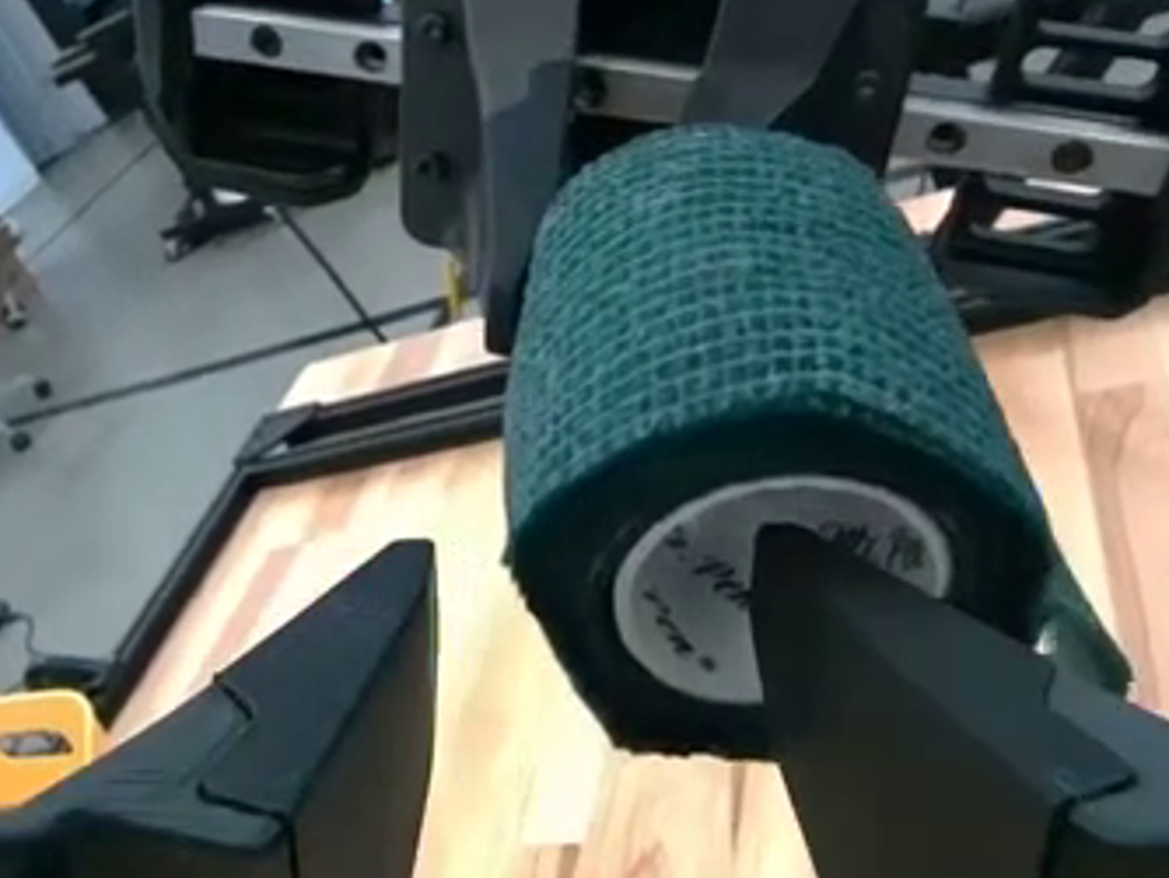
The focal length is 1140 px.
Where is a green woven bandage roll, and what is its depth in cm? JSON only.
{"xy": [750, 386], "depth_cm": 9.2}
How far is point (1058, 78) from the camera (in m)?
0.190
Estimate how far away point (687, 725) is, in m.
0.110
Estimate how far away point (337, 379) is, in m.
0.979
